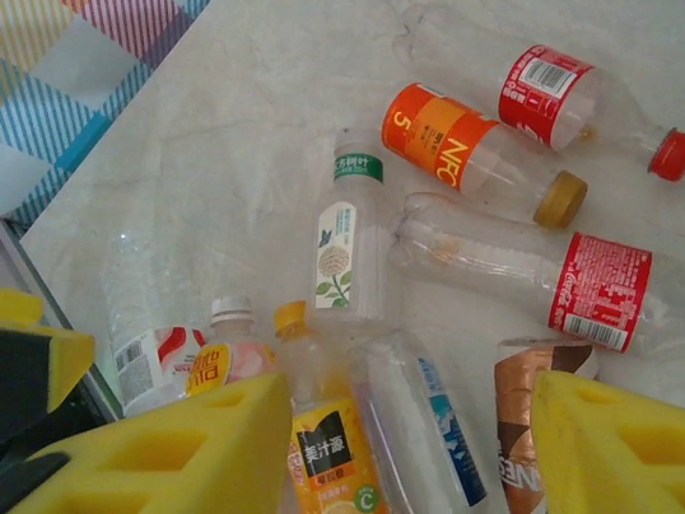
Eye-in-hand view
Input: In normalised coordinates running from -1 at the right edge to +1 at the left edge, is the red cap at [677, 152]'s horizontal coordinate positive or negative?
Output: negative
Input: Counting objects from the left edge of the photo, would the orange-label bottle at [434, 131] be counted before the red cap at [677, 152]?
Output: yes
